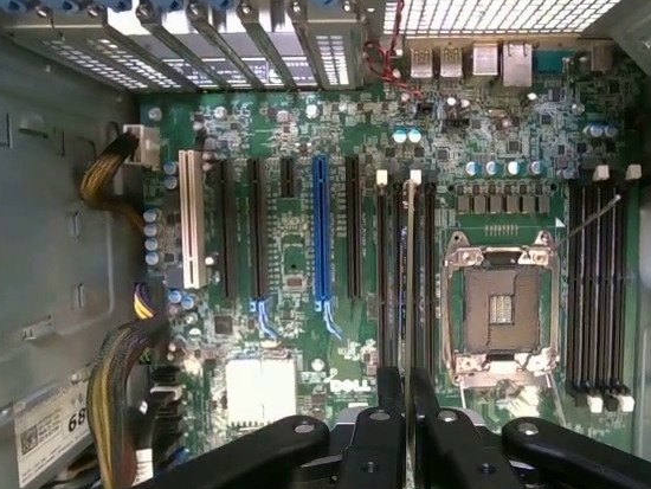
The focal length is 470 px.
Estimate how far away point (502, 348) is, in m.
0.305
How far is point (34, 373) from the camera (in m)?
0.212
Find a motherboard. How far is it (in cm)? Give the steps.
Pixel: (445, 226)
Endpoints: (146, 254), (636, 249)
Size in the image = sqrt((636 - 146)^2 + (254 - 249)^2) = 490 px
Physical size: about 31.7 cm
Distance from the camera = focal length * physical size / size in the image = 470 * 31.7 / 490 = 30.4 cm
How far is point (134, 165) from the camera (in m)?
0.292
